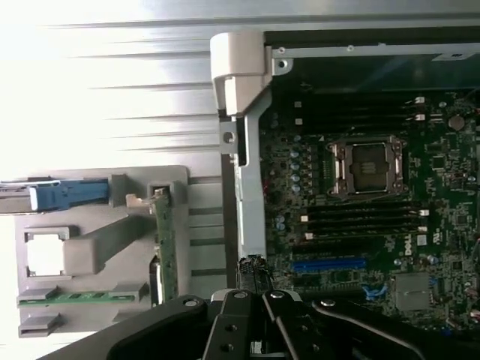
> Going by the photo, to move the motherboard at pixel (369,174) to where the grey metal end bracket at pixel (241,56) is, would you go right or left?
Left.
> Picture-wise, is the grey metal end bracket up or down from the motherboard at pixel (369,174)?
Up.
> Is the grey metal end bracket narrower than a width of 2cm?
No.
